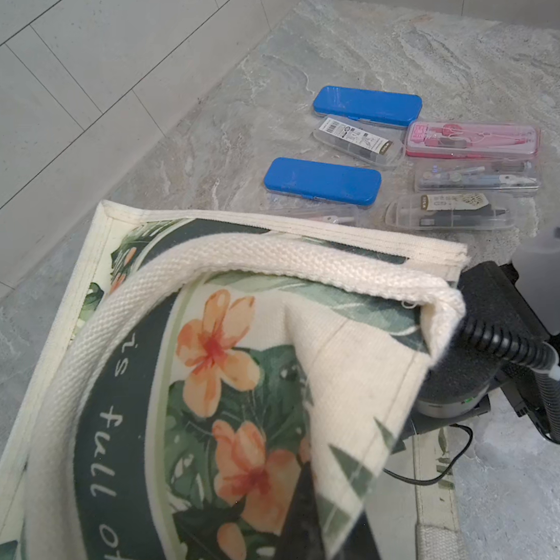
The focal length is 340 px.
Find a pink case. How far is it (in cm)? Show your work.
Location: (435, 139)
Edges: (406, 138), (538, 143)
Apparent span = sqrt((538 - 406)^2 + (143 - 138)^2) = 132 px
True span ≈ 15.8 cm
Depth = focal length * true span / apparent span = 340 * 15.8 / 132 = 40.7 cm
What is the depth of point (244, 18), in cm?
63.7
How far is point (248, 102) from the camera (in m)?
0.575
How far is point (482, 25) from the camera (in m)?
0.548
